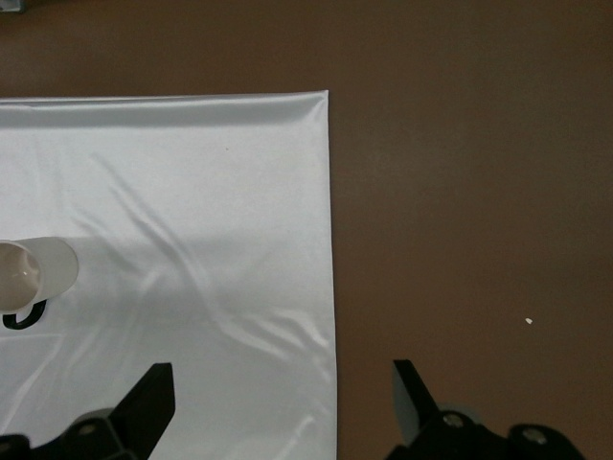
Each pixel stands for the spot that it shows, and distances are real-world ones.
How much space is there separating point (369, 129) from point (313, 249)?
19.4cm

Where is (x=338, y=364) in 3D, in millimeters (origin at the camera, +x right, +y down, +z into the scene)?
(46, 205, 571)

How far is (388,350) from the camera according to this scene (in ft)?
1.868

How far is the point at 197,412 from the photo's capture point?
1.875 ft

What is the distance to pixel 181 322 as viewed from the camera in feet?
1.837

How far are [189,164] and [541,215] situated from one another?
1.744ft

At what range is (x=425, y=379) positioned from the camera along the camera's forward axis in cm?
57.4

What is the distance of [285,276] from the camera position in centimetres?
55.7

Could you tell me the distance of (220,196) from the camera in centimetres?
54.6

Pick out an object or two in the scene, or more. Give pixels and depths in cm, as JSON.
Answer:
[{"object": "cloth", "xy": [172, 241], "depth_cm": 55.0}]

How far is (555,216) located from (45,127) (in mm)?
765

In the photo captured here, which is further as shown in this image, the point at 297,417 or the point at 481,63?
the point at 297,417

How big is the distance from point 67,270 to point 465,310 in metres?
0.588

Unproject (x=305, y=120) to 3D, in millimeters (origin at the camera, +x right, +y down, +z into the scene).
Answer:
(-5, -161, 538)

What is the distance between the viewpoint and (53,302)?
555 mm

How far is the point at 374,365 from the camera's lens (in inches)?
22.49
